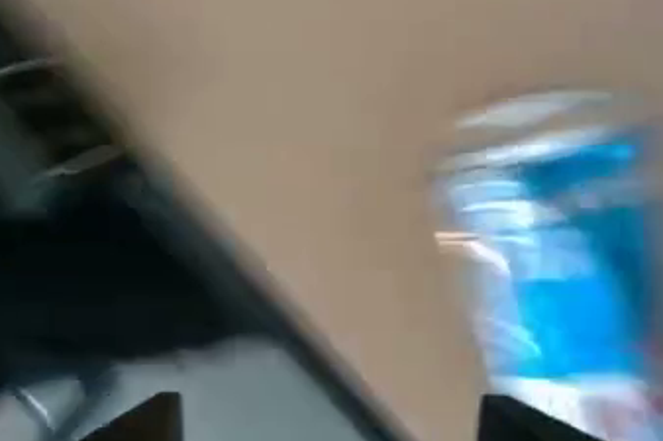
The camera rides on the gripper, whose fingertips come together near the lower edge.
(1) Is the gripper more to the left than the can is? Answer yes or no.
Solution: yes
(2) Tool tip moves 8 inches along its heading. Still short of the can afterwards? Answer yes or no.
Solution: no
